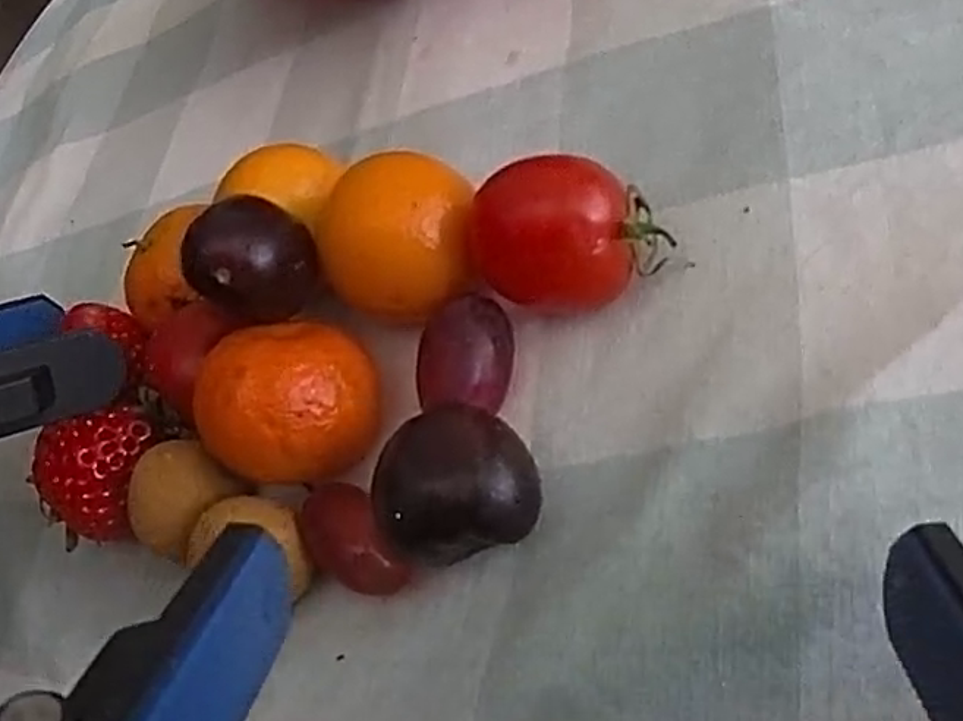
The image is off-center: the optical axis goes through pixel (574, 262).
Determine the 3D coordinates of the dark plum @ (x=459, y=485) in the camera frame, defined as x right, y up, z forward, and express them in metres.
Answer: [-0.020, -0.032, 0.149]
